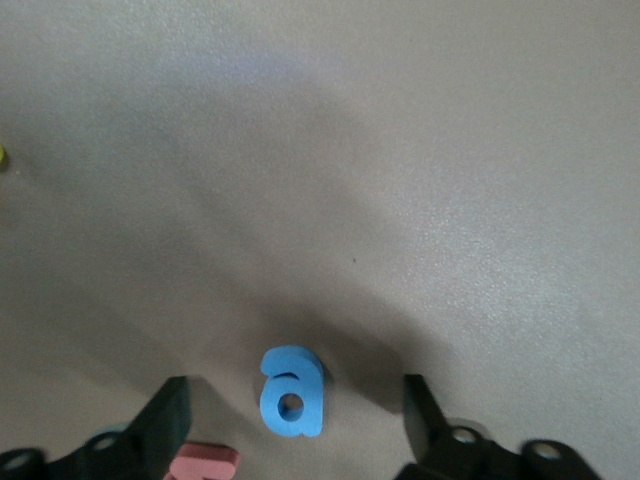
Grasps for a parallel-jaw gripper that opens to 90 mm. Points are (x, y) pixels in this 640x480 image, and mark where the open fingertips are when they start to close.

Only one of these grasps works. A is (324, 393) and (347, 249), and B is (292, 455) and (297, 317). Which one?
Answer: B

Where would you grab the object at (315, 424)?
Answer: [[233, 386], [351, 389]]

